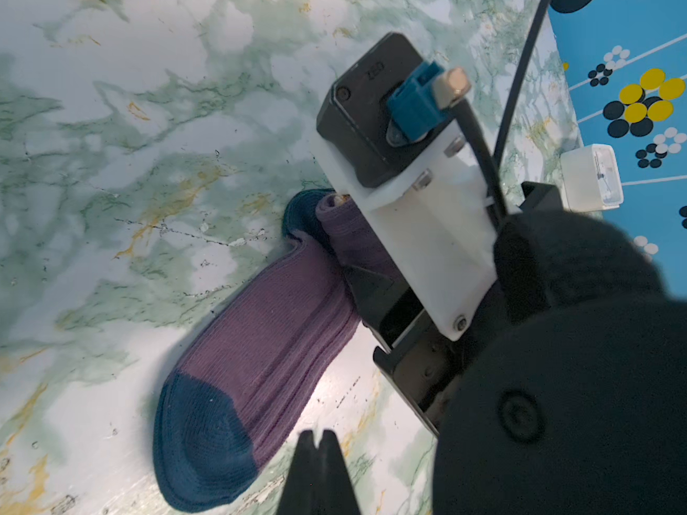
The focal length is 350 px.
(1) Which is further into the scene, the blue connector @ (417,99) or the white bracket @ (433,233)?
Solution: The white bracket
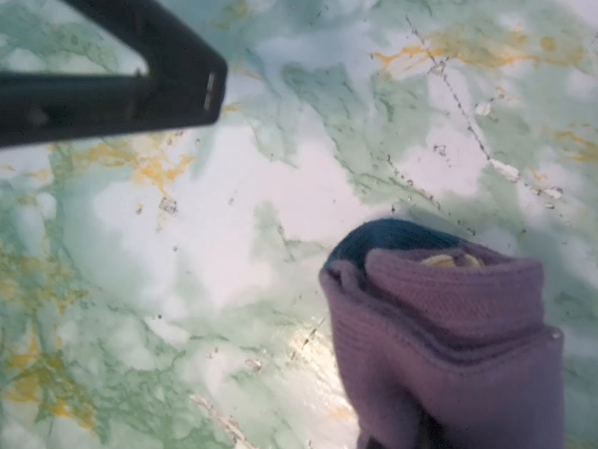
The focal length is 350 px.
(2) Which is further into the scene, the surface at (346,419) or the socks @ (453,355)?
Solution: The surface at (346,419)
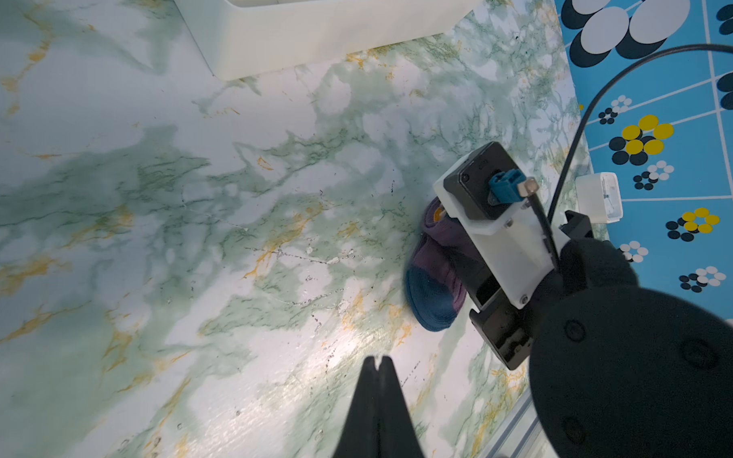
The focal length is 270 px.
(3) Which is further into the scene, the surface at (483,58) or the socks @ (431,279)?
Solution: The surface at (483,58)
